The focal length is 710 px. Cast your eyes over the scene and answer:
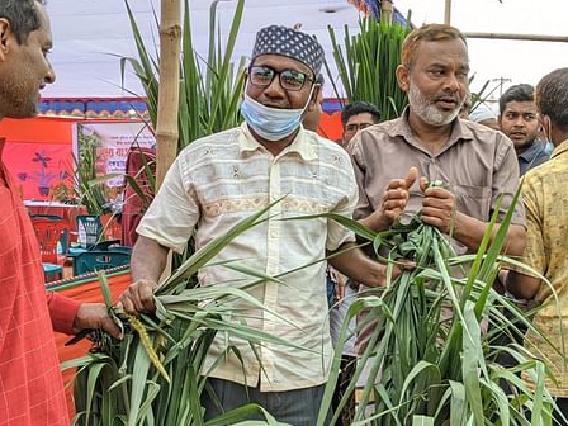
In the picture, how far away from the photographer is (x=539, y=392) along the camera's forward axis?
49.8 inches

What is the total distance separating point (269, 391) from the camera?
5.36ft

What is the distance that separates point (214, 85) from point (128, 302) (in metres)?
0.89

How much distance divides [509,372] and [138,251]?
0.90 meters

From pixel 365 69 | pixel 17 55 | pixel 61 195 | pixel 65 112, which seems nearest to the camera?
pixel 17 55

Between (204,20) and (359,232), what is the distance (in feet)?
17.8

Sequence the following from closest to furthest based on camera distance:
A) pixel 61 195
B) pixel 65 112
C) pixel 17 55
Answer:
pixel 17 55
pixel 61 195
pixel 65 112

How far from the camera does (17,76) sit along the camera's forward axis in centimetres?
124

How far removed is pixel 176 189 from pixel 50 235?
525cm

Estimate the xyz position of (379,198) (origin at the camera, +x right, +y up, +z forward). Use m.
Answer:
(0.27, 0.04, 1.98)

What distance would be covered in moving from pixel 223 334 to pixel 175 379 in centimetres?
15

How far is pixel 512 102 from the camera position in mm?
3538

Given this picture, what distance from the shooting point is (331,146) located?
182cm

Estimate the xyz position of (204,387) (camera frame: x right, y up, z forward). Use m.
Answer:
(-0.18, -0.40, 1.66)

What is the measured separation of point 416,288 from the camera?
1.48 metres

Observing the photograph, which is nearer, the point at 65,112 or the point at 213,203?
the point at 213,203

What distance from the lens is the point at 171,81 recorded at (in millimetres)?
1969

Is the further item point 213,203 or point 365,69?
point 365,69

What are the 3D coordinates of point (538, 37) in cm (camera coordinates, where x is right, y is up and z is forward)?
(249, 172, 687)

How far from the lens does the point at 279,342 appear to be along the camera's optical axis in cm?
143

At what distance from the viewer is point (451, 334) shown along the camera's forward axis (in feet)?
4.43

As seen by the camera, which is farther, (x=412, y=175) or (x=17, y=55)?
(x=412, y=175)

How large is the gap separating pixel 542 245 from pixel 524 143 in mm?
1739
